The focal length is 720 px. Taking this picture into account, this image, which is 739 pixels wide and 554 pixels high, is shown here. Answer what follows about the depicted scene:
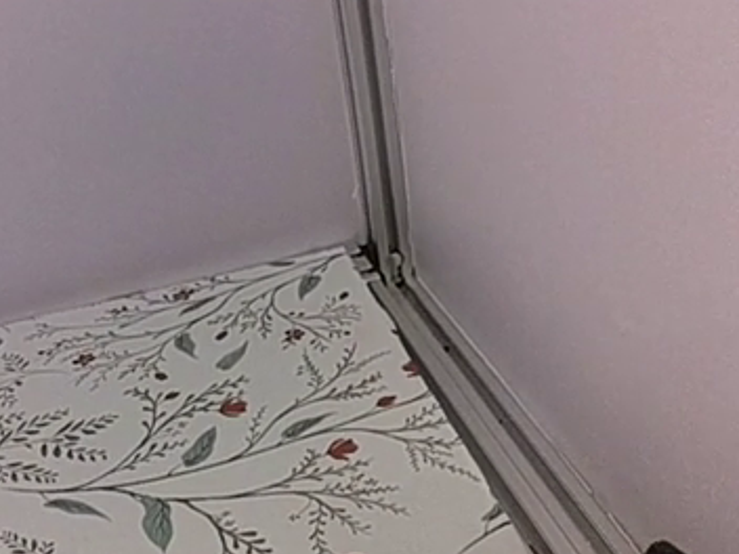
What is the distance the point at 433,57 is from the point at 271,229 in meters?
0.205

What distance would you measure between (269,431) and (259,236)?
0.719ft

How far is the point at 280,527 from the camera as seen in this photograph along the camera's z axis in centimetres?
31.4

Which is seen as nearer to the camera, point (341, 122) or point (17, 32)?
point (17, 32)

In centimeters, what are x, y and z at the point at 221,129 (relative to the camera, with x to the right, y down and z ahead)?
(-10.9, -10.9, 51.6)

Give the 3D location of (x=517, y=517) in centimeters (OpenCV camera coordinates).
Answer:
(6.7, 10.7, 30.5)

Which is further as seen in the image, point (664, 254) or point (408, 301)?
point (408, 301)

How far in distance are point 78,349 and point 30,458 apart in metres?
0.111

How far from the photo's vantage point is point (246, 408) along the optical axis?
1.291 feet

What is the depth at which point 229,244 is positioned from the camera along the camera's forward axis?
55.4 cm

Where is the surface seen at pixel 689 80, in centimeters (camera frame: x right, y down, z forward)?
(10.5, -6.2, 21.1)

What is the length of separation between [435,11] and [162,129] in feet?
0.725

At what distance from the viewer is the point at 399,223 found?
22.14 inches

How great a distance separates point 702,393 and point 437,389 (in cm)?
17.9

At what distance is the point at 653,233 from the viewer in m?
0.251

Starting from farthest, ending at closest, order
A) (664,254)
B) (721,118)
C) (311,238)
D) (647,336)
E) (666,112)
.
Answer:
(311,238) > (647,336) > (664,254) > (666,112) > (721,118)

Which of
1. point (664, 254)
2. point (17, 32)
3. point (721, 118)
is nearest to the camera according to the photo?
point (721, 118)

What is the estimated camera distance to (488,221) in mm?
405

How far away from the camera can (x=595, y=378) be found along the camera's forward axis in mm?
315

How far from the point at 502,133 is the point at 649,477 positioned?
0.600ft

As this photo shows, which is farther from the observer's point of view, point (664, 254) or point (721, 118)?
point (664, 254)

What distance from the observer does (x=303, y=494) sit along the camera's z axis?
1.088ft

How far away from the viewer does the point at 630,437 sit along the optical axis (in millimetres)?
291
